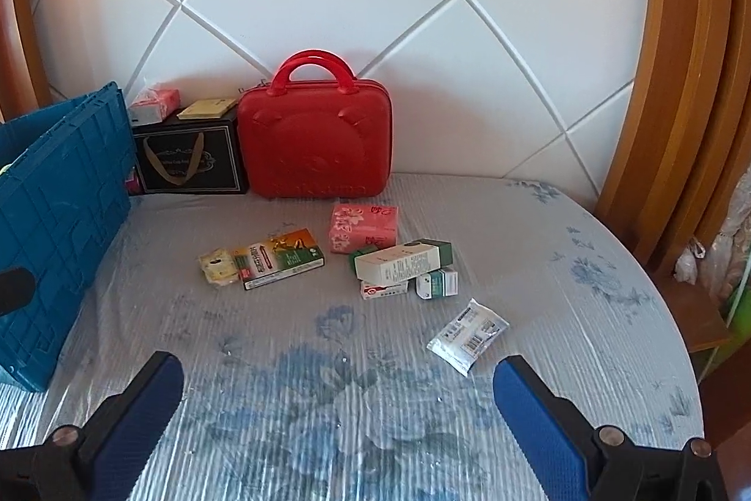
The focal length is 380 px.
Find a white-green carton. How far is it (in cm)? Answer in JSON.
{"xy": [402, 260], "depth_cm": 54.7}
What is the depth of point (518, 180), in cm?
86.1
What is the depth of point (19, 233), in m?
0.372
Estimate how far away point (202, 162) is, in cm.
77.9
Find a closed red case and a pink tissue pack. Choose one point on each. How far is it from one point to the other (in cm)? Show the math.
Closed red case: at (315, 139), depth ≈ 68.0 cm
Pink tissue pack: at (364, 226), depth ≈ 64.9 cm
Gap across the image ≈ 18.7 cm
Depth gap = 68.0 - 64.9 = 3.1 cm
Distance = sqrt(gap across the image^2 + depth gap^2) = sqrt(18.7^2 + 3.1^2) = 19.0 cm
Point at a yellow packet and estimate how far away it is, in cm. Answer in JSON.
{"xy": [218, 267], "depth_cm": 62.3}
